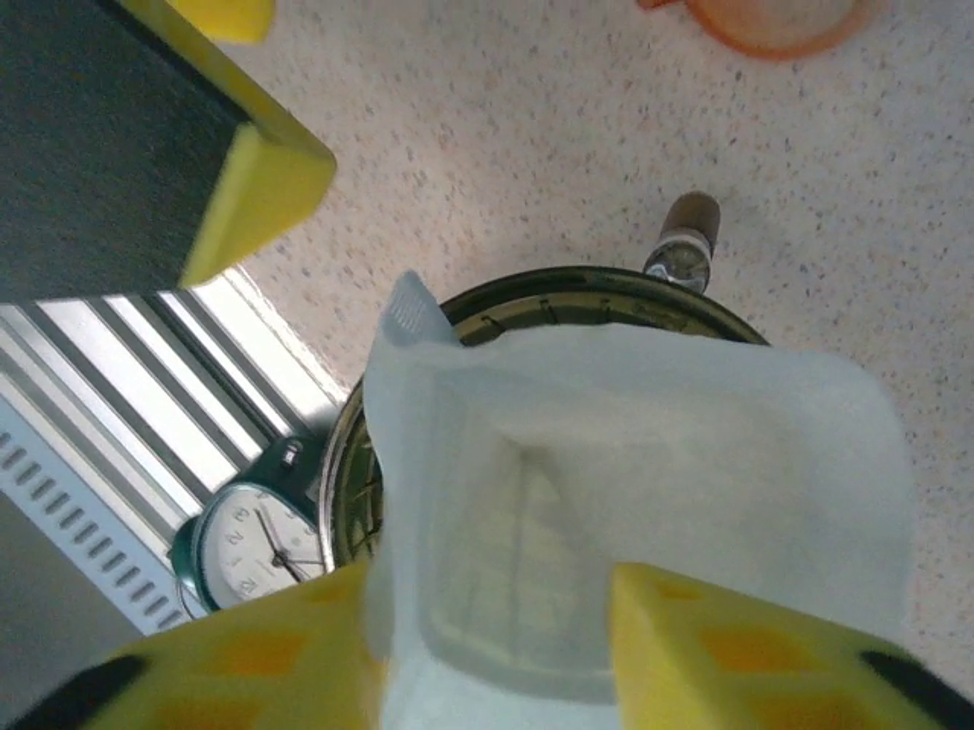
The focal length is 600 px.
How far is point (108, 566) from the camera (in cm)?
32.9
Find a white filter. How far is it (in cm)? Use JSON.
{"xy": [550, 455], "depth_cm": 11.4}
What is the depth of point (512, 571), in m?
0.107
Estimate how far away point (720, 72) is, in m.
0.278
